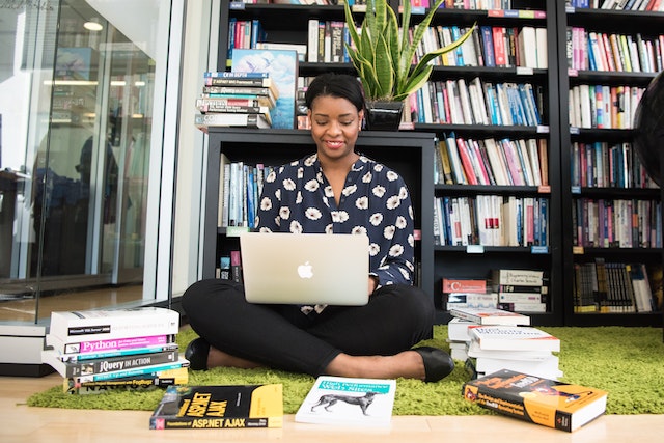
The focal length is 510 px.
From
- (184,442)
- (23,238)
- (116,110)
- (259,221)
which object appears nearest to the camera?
(184,442)

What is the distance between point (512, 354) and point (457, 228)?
1.59 meters

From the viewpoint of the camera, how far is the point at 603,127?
287 cm

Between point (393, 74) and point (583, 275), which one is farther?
point (583, 275)

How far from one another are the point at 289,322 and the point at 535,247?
1.79m

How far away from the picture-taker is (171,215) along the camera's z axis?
252 cm

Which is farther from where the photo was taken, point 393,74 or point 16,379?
point 393,74

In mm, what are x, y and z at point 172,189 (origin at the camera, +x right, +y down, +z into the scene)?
(-792, -160, 2521)

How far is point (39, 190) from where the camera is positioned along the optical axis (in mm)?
2061

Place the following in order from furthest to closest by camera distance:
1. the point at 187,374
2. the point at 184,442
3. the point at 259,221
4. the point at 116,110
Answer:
1. the point at 116,110
2. the point at 259,221
3. the point at 187,374
4. the point at 184,442

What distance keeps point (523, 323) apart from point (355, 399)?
661 millimetres

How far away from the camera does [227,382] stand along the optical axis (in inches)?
48.9

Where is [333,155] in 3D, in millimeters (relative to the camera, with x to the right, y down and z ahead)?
(5, -213, 1627)

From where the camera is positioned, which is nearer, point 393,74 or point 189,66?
point 393,74

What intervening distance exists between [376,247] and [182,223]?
1.37 meters

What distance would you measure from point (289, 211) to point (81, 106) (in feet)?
6.90

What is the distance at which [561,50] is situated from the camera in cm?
282

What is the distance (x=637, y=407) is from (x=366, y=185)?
931mm

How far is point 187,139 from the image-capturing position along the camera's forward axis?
8.86 ft

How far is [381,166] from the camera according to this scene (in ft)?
5.53

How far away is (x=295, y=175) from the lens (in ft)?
5.49

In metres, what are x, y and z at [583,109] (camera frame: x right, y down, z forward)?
(1.43, -0.64, 2.88)

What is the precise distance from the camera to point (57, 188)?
292 centimetres
